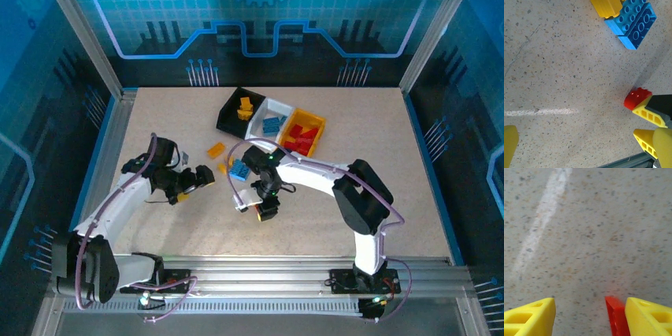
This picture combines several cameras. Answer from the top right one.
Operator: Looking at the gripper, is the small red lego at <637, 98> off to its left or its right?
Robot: right
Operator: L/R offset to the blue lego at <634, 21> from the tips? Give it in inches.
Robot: 2.8 in to the right
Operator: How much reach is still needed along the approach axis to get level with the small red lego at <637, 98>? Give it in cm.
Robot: approx. 15.1 cm
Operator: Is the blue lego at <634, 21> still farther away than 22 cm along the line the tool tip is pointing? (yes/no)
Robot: no
